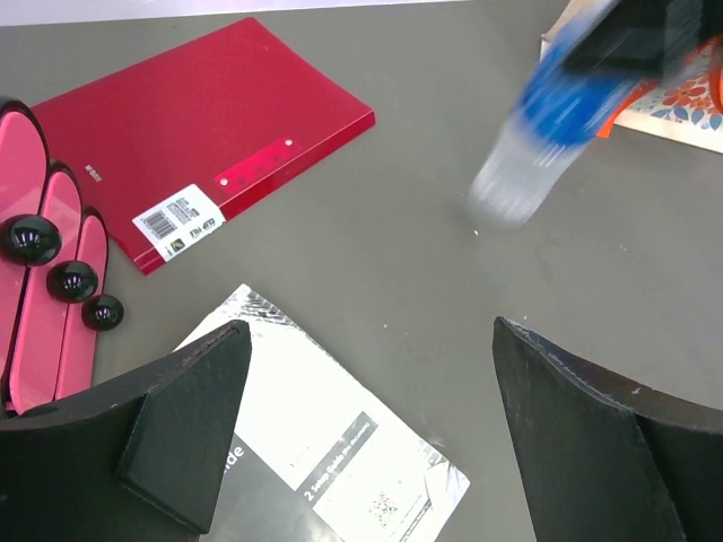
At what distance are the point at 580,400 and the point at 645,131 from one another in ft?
2.21

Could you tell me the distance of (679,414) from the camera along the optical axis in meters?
0.07

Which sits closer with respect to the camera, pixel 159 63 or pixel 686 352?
pixel 686 352

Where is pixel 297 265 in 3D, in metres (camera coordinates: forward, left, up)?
(0.438, 0.069, 0.006)

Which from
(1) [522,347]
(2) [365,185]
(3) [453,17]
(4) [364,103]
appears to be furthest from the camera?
(3) [453,17]

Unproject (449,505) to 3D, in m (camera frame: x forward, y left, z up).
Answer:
(0.342, -0.064, -0.182)

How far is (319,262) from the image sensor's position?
44.4 centimetres

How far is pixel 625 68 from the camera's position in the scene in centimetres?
25.3

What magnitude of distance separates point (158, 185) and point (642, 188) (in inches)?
22.78

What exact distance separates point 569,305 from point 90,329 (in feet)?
1.48

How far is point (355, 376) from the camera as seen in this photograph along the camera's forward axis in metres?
0.40

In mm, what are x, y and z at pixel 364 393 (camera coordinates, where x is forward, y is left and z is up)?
(377, 3, -104)

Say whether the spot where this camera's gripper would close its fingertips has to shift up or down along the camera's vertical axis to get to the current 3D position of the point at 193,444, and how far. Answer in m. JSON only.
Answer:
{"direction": "down", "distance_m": 0.022}

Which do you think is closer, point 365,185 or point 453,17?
point 365,185

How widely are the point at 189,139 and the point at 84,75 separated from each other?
15.8cm

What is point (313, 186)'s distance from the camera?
48.5 centimetres

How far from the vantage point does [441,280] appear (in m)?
0.46

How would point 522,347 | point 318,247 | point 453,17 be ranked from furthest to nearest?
point 453,17, point 318,247, point 522,347

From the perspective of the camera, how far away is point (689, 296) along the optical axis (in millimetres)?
499

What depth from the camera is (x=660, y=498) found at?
0.06 m

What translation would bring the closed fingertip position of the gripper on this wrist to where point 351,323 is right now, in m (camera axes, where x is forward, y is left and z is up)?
(0.271, 0.016, -0.030)

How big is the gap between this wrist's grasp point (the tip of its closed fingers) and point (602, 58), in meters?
0.23

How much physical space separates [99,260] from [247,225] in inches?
5.36

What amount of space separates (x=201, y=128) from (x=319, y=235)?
182mm

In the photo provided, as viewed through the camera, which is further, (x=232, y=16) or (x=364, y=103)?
(x=232, y=16)

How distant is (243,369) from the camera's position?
14.5 centimetres

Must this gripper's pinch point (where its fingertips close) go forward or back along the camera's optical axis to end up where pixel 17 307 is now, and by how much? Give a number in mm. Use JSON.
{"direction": "forward", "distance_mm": 106}
